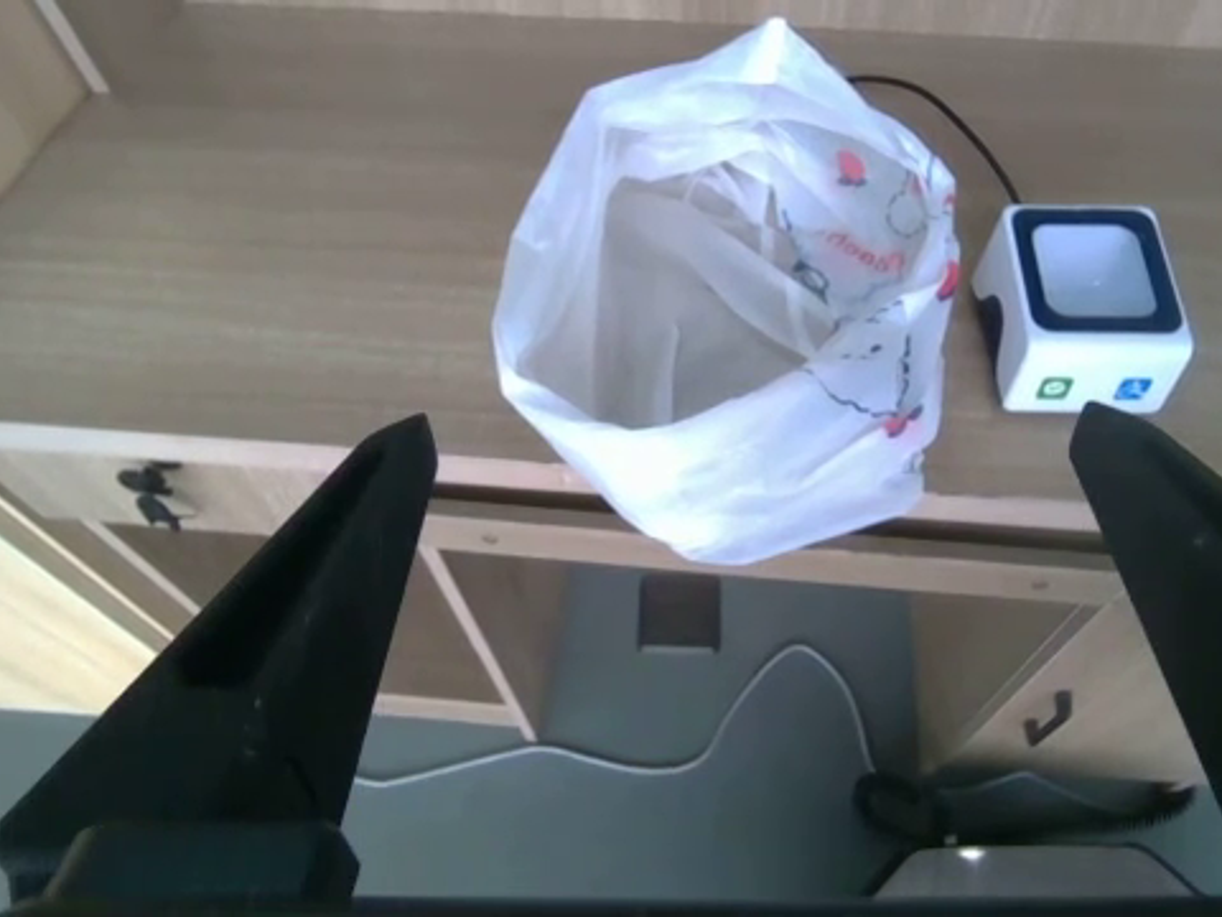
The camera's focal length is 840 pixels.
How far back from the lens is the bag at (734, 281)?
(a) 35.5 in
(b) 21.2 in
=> b
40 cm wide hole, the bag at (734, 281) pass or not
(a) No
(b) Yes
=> b
